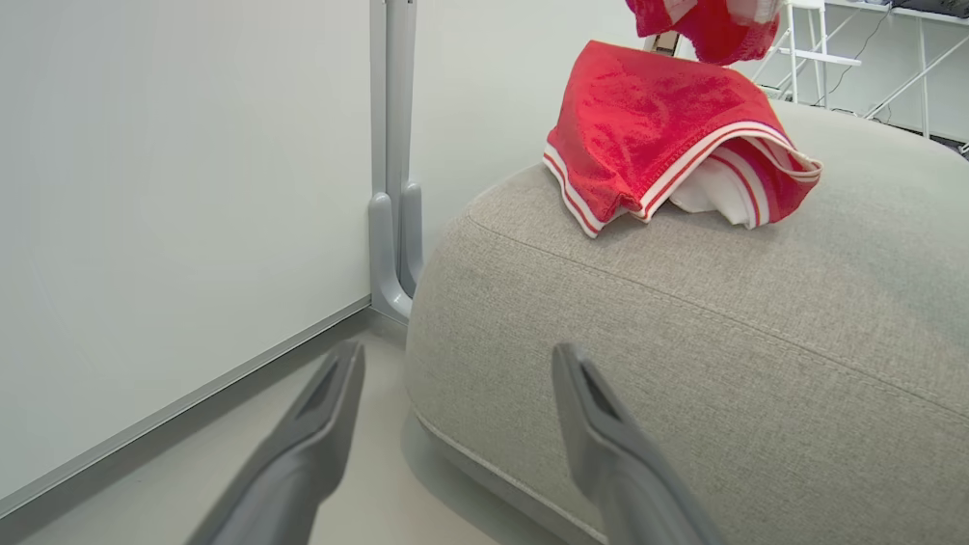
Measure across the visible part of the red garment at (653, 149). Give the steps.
Actual span ≈ 19.0 cm
Opposite edges: (551, 130), (816, 181)
Span in pixels = √((816 − 551)² + (181 − 130)²) = 270 px
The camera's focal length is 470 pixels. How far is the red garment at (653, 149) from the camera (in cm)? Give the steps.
Depth = focal length × actual span ÷ span in pixels = 470 × 19.0 ÷ 270 = 33.1 cm
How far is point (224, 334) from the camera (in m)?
0.55
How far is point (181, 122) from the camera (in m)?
0.41
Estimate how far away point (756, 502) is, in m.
0.29
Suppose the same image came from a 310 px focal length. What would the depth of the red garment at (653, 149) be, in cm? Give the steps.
Depth = focal length × actual span ÷ span in pixels = 310 × 19.0 ÷ 270 = 21.8 cm
